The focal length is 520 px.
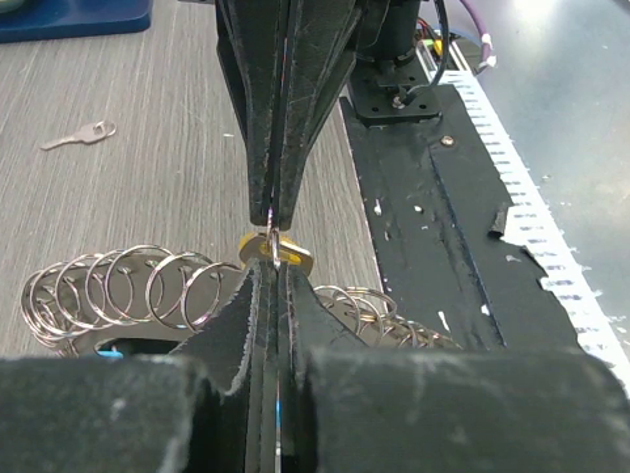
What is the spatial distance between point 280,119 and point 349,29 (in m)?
0.037

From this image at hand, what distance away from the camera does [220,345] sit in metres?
0.085

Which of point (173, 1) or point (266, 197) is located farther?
point (173, 1)

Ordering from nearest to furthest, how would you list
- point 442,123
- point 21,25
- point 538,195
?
1. point 538,195
2. point 442,123
3. point 21,25

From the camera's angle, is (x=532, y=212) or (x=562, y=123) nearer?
(x=532, y=212)

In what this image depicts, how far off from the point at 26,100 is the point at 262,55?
38.6 centimetres

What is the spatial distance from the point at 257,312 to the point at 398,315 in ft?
0.725

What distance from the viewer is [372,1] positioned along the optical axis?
17.4 centimetres

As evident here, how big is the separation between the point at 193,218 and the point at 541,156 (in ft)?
0.884

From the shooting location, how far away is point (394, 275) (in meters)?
0.331

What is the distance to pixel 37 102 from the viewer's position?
431 millimetres

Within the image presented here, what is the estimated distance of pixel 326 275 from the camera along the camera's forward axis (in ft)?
1.082

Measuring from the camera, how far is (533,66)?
481 millimetres

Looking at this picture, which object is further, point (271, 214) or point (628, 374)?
point (628, 374)

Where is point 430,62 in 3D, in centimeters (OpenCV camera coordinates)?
(10.9, -16.5, 48.4)

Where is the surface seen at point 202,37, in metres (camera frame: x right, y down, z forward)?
(-0.114, -0.201, 0.503)

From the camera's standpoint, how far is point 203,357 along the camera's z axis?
79 mm

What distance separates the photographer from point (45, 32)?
0.490 m

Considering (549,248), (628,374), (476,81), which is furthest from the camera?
(476,81)

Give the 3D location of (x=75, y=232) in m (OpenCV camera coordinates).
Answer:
(-0.164, -0.003, 0.344)

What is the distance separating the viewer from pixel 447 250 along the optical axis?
34.5 centimetres

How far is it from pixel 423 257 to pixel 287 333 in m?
0.260

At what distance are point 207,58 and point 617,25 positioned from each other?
41.8 cm
